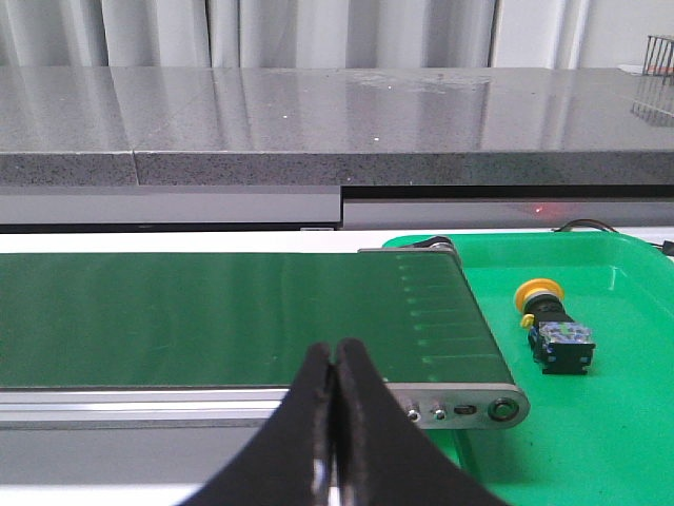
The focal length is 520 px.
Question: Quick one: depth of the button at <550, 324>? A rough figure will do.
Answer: Roughly 38 centimeters

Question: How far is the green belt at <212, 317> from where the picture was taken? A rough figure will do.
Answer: Roughly 32 centimeters

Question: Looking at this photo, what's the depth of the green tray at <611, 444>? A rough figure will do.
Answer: Roughly 32 centimeters

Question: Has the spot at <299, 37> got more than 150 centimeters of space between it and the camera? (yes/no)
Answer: No

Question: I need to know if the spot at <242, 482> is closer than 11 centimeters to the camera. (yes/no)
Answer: Yes

